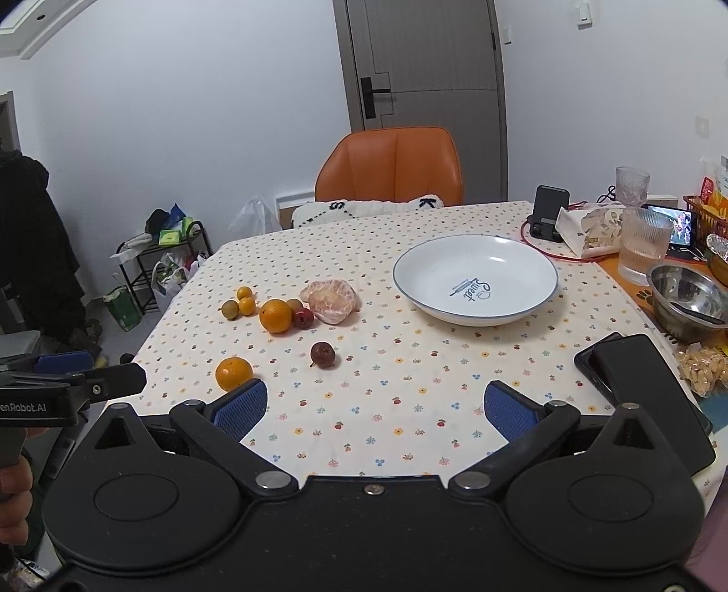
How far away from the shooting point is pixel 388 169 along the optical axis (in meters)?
1.017

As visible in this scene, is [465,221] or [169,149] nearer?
[465,221]

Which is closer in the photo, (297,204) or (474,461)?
(474,461)

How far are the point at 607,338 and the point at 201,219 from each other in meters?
2.185

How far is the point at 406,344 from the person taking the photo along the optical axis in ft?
1.210

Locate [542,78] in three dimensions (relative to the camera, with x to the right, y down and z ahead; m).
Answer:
(0.767, -1.016, 1.163)

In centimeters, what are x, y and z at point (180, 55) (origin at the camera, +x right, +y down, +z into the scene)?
(-113.7, -143.8, 135.1)

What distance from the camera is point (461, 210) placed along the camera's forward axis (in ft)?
2.325

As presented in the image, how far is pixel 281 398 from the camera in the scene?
324 millimetres

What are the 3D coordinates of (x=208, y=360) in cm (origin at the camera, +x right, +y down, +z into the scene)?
(-20.8, 7.4, 38.4)

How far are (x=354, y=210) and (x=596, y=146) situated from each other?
0.929 metres

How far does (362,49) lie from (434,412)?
6.101ft

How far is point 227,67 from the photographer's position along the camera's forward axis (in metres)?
1.448

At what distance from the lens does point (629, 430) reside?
0.068m

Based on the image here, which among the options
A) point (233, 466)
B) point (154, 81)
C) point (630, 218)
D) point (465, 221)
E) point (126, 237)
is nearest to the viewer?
point (233, 466)

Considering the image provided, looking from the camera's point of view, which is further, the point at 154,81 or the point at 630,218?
the point at 154,81

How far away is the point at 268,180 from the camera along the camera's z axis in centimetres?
184.4

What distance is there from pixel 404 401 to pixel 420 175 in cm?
81.4

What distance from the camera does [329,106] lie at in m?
1.639

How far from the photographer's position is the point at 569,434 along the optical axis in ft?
0.241

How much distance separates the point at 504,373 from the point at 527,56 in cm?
166.4

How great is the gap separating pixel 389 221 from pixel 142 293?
2144 mm

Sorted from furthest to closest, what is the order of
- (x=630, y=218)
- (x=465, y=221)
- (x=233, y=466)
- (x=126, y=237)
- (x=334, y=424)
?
(x=126, y=237)
(x=465, y=221)
(x=630, y=218)
(x=334, y=424)
(x=233, y=466)
